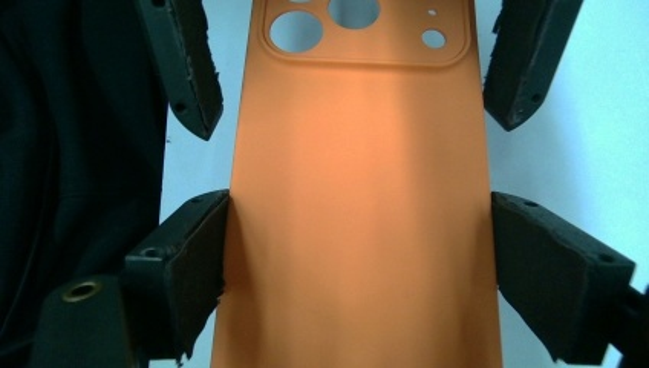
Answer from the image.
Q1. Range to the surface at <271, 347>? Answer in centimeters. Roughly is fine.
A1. 7 cm

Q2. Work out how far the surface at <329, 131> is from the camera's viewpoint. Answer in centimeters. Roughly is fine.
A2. 9 cm

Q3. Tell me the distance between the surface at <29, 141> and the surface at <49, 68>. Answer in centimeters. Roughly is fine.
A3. 6 cm

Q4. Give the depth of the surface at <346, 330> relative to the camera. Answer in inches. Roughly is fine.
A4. 3 in

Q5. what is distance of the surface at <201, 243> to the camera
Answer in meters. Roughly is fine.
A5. 0.07 m

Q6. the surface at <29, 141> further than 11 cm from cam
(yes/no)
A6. Yes

